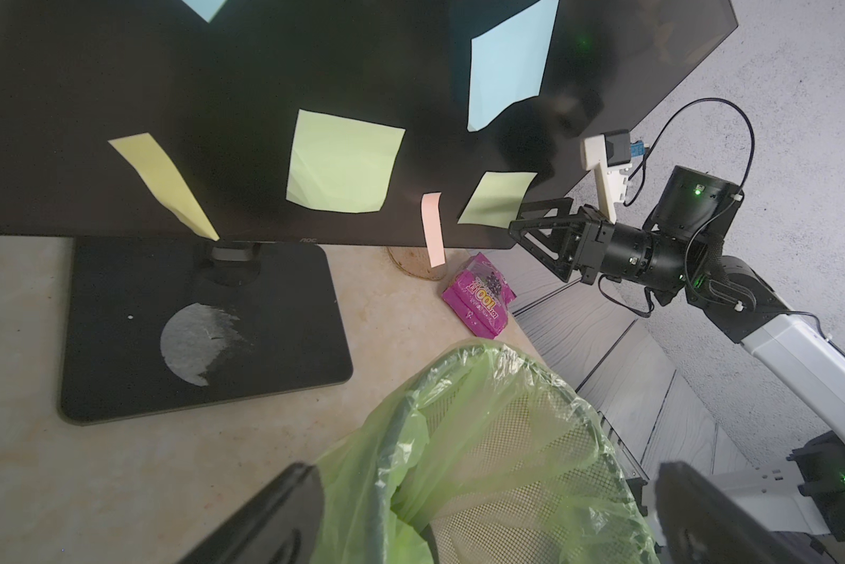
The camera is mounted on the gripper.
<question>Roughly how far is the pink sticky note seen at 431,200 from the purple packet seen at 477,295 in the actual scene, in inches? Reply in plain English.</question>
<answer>roughly 12.8 in</answer>
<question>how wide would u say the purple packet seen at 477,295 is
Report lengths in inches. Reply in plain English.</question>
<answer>About 5.3 in.</answer>
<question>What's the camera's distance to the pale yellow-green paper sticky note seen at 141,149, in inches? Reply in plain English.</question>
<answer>8.0 in or so.</answer>
